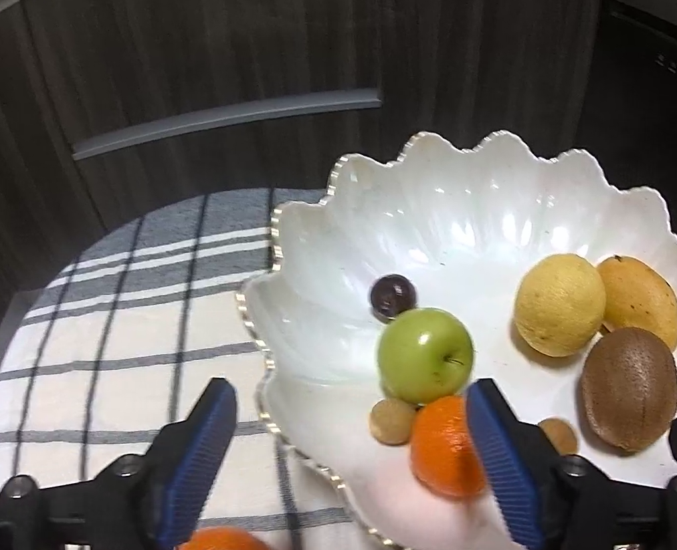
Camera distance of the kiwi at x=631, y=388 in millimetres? 155 mm.
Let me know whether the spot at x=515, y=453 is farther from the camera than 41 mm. Yes.
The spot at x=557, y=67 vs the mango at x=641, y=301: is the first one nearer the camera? No.
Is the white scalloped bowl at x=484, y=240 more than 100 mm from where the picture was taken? Yes.
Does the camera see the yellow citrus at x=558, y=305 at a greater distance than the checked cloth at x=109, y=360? No.
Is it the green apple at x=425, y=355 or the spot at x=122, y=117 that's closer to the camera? The green apple at x=425, y=355.
